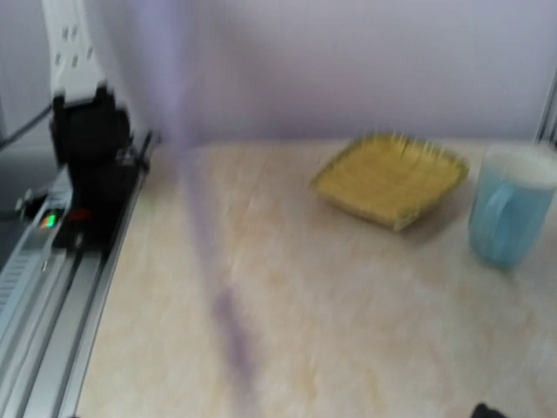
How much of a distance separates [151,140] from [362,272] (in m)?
0.444

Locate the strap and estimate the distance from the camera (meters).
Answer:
(187, 166), 0.646 meters

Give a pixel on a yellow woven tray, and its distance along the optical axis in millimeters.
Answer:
(392, 179), 603 millimeters

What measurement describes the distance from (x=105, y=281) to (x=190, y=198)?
0.565 ft

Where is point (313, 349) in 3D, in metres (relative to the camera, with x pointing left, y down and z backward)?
(-0.034, 0.121, -0.372)

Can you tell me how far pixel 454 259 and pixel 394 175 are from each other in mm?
178

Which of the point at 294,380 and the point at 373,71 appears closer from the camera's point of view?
the point at 294,380

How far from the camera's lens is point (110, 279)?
445 mm

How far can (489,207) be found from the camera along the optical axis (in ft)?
1.386

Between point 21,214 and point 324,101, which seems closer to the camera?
point 21,214

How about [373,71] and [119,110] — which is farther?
[373,71]

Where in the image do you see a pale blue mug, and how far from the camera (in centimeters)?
(509, 214), 41.1 centimeters

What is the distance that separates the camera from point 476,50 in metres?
0.706

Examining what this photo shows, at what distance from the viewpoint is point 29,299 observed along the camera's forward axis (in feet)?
1.345

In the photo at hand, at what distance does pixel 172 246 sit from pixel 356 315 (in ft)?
0.710

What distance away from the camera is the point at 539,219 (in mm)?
414

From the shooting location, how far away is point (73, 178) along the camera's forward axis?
1.629 ft

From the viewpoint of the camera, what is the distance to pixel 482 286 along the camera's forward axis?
43.5 centimetres

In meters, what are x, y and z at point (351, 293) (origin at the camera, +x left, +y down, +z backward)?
(-0.076, 0.083, -0.430)

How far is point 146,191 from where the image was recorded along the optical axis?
0.589 m
